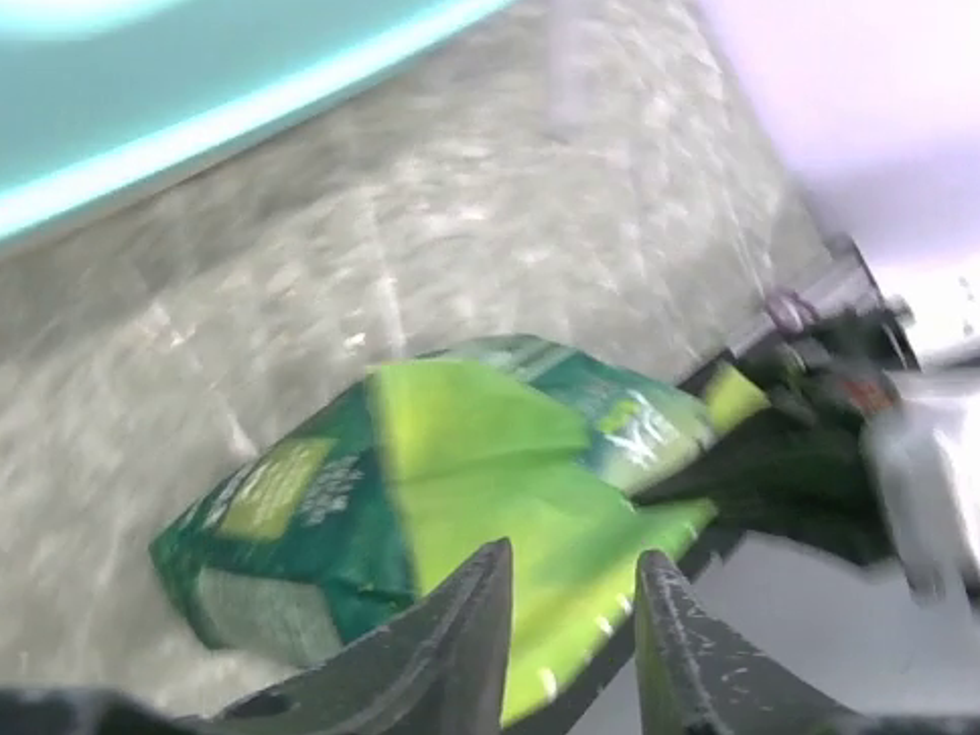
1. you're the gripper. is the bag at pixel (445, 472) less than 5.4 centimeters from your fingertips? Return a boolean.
false
